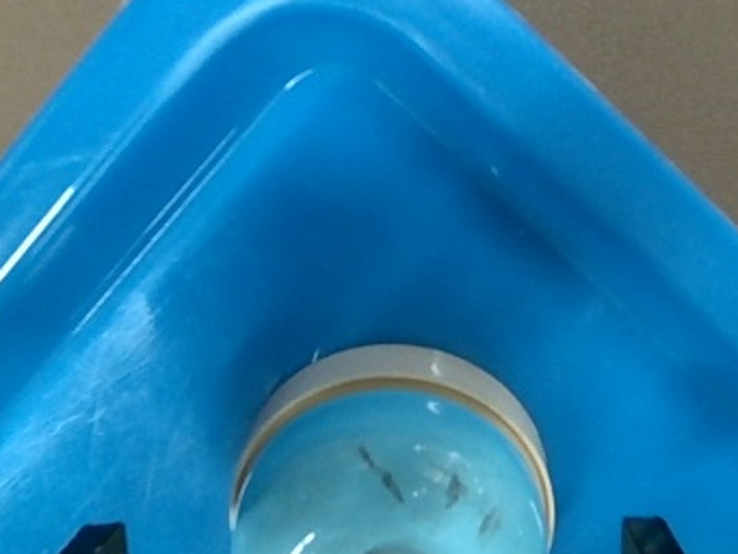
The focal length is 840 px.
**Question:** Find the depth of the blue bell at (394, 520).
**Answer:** 14.2 centimeters

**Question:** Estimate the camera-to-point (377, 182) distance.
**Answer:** 16.0 centimeters

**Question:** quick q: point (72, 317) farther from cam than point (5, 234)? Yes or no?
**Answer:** yes

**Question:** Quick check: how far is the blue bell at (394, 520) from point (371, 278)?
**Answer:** 4.7 centimeters

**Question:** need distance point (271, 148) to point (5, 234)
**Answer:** 4.9 centimeters

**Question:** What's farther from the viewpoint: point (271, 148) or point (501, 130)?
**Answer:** point (271, 148)

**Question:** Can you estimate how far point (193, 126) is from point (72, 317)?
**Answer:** 5.1 centimeters

